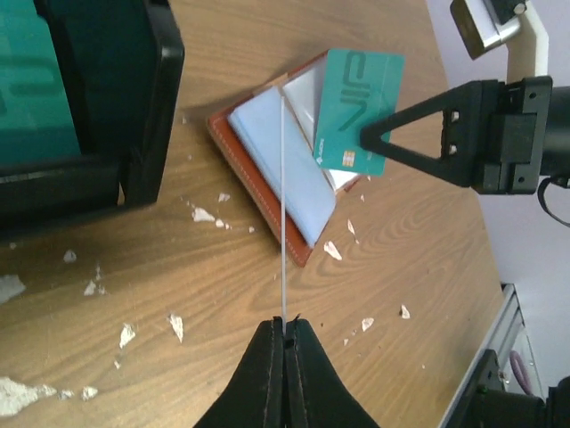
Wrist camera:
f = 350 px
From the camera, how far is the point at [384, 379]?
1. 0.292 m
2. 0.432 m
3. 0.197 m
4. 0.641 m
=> 1
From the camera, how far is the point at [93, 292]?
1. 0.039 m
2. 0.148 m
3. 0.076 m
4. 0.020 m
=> 2
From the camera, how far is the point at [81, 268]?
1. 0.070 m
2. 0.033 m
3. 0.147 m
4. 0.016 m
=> 3
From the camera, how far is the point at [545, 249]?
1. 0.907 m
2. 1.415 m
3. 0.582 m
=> 3
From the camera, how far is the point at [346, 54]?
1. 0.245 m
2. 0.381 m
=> 1
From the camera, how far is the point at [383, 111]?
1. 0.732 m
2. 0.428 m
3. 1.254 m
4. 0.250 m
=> 4
